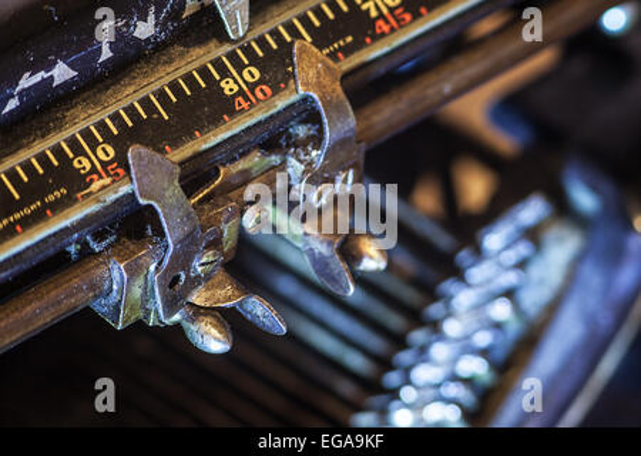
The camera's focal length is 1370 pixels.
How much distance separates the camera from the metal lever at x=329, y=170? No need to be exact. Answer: 8in.
